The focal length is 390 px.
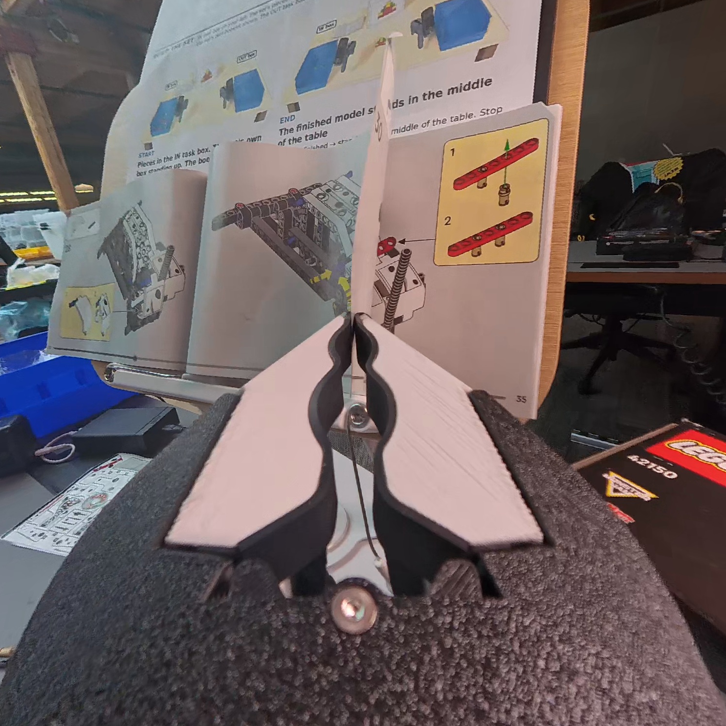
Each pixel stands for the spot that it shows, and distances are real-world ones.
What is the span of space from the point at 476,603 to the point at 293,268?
184 mm

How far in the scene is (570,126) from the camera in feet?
0.53

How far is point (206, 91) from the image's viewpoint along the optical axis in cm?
25.8

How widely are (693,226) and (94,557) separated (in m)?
2.36

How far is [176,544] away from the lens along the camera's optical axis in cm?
6.4

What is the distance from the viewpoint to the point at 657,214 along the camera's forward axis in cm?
176.5

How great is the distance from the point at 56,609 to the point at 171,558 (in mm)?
15

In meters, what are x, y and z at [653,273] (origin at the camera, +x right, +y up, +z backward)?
(0.824, 0.259, -1.131)

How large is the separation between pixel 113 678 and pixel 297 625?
21 mm

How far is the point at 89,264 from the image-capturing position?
0.31 metres

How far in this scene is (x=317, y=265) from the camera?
0.20 meters

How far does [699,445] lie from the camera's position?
16.6 cm

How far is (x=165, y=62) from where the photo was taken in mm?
281

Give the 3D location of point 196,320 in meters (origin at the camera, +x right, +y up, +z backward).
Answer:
(-0.102, 0.027, -0.237)

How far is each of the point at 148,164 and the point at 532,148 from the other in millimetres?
261

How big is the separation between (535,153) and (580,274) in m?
1.25

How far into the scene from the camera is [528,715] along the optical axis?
0.04m

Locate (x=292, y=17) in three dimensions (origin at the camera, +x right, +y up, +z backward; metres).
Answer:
(-0.043, 0.205, -0.228)
